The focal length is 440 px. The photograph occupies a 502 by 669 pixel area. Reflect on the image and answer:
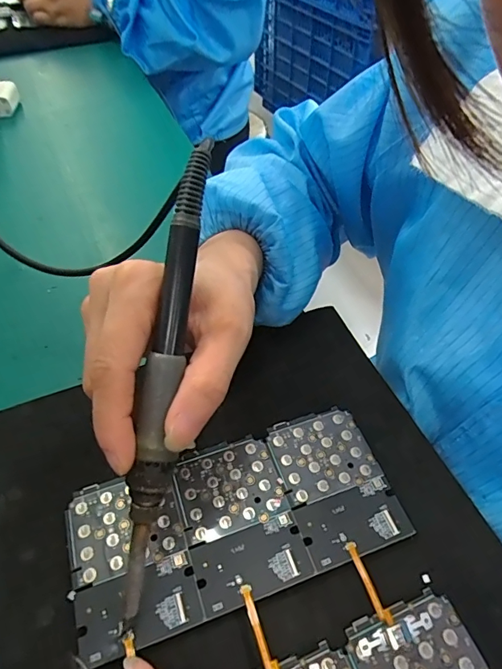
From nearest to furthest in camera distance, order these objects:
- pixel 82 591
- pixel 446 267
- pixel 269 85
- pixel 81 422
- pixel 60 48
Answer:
pixel 82 591
pixel 446 267
pixel 81 422
pixel 60 48
pixel 269 85

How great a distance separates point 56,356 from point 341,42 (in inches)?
51.61

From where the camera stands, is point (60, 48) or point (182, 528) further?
point (60, 48)

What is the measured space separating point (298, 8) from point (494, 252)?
1418 millimetres

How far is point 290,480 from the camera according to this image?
9.55 inches

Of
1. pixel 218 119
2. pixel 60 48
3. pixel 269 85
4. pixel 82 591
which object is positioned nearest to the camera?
pixel 82 591

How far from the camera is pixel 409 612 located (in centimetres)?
20.4

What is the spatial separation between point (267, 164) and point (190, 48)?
0.378 m

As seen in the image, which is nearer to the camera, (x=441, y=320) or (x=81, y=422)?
(x=441, y=320)

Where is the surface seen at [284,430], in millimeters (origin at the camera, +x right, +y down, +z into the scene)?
(20, 57, 261)

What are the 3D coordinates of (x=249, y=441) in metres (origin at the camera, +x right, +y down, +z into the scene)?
(-0.001, 0.062, 0.256)

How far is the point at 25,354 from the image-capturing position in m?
0.311

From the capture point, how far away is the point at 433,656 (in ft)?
0.638

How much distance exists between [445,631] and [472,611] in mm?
19

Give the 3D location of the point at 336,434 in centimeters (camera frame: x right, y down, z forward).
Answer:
(5.0, 5.9, 25.9)

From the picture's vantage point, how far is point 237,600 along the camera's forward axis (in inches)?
8.16

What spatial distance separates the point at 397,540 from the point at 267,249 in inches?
7.03

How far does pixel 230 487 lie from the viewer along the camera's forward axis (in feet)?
0.788

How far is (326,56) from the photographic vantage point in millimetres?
1333

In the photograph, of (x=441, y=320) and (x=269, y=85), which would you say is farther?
(x=269, y=85)

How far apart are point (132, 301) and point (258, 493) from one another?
0.125m

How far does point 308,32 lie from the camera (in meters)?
1.307

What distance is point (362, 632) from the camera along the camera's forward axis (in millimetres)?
200
